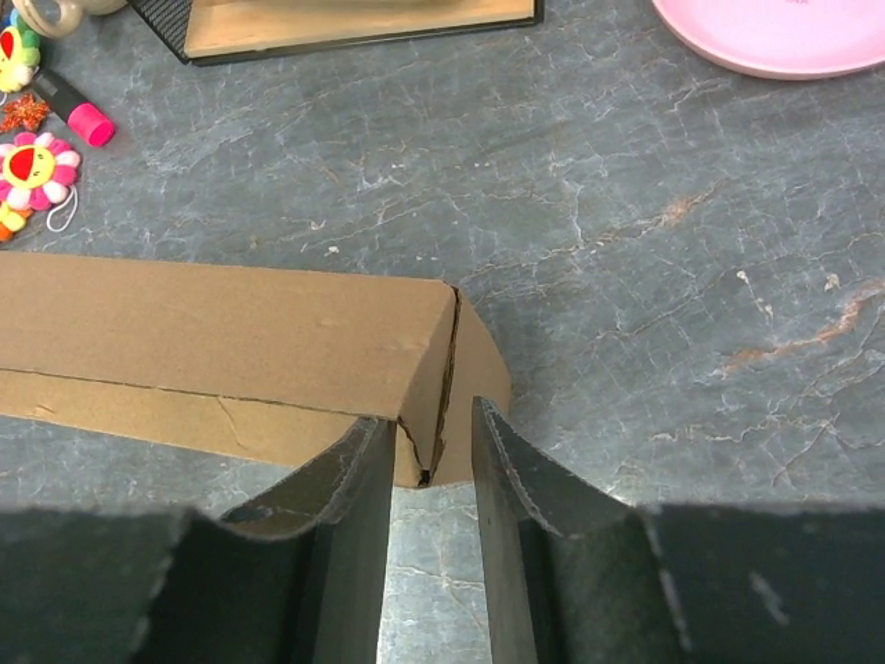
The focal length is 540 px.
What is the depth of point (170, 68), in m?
0.46
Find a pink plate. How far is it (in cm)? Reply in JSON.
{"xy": [797, 40], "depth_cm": 34.1}
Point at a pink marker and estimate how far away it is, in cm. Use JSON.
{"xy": [69, 104], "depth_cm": 45.4}
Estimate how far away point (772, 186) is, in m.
0.33
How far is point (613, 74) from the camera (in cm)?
37.0
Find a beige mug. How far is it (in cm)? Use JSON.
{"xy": [60, 28], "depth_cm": 44.6}
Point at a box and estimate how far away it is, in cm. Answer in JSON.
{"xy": [246, 363], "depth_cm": 16.7}
